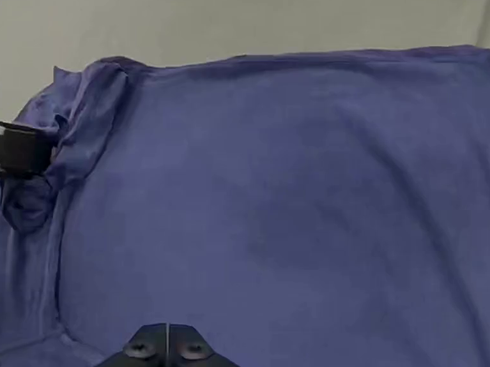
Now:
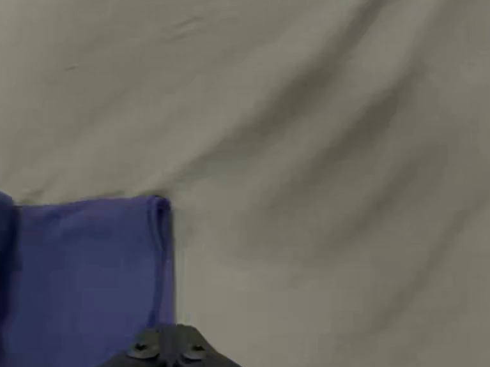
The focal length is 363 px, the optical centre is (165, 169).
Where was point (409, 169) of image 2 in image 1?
[463, 231]
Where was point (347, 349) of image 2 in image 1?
out of view
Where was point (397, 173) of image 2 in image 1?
[453, 233]
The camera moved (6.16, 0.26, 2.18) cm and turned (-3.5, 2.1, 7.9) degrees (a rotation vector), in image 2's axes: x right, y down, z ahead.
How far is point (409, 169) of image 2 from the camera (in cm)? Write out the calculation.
Match in image 1: (463, 231)
Lens distortion: too large to triangulate
Depth ≈ 18.9 cm
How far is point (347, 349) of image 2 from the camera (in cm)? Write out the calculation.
Match in image 1: out of view, so can't triangulate
Depth ≈ 16.8 cm
